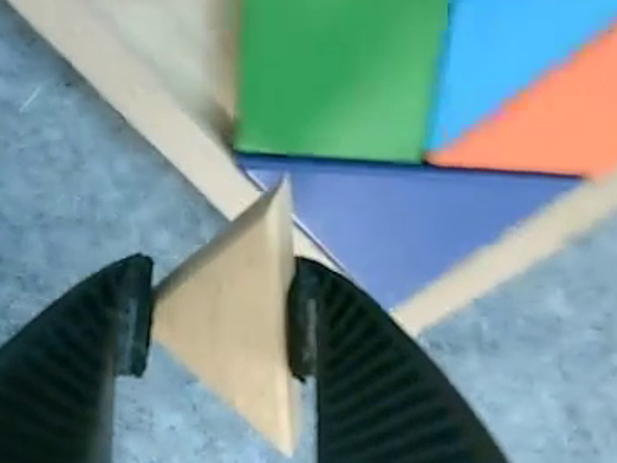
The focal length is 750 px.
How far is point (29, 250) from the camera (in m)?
0.17
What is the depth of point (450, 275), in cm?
15.6
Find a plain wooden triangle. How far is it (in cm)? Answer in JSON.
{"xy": [243, 346], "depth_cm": 11.9}
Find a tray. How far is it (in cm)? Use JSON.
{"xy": [82, 44], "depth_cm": 13.7}
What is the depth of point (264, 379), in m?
0.12
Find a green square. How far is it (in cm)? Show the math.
Position in the image: (342, 62)
Endpoints: (240, 61), (437, 73)
Size in pixels = √((437 - 240)² + (73 - 61)²) = 197 px
Real size ≈ 3.6 cm
Depth = focal length · real size / size in pixels = 750 · 3.6 / 197 = 13.7 cm
